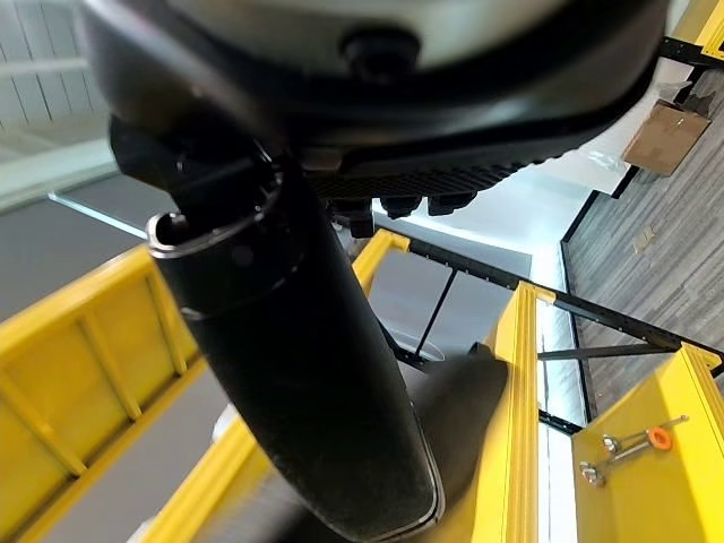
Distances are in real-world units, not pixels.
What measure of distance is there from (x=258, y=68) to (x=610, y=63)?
47 mm

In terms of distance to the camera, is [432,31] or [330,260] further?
[330,260]

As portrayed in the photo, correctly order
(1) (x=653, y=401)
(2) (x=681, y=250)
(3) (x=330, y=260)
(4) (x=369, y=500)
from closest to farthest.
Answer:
1. (3) (x=330, y=260)
2. (4) (x=369, y=500)
3. (1) (x=653, y=401)
4. (2) (x=681, y=250)

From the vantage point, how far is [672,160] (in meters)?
1.357

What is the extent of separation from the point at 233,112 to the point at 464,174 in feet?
0.135

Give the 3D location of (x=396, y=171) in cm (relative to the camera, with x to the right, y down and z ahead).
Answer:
(0.6, -2.0, 6.2)

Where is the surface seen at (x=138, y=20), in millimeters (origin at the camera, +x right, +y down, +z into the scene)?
(-27, -31, 40)

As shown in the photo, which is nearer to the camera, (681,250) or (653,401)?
(653,401)

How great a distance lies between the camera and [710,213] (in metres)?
1.097

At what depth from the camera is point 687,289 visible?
1089 mm

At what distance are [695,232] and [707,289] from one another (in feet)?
0.797

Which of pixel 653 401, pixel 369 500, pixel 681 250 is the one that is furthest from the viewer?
pixel 681 250

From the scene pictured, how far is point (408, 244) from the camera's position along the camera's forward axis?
0.966 metres

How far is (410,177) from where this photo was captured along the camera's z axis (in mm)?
64

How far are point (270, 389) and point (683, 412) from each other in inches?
39.19

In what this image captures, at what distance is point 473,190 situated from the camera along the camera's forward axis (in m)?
0.074

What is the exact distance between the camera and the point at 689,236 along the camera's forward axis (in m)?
1.161

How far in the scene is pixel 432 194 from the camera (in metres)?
0.073

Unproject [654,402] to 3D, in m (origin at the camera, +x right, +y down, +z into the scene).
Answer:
(0.702, 0.288, 0.812)

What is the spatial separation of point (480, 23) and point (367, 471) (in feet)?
0.276

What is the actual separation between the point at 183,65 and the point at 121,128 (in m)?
0.014

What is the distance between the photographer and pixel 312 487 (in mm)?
76

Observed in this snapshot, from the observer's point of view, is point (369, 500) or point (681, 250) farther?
point (681, 250)
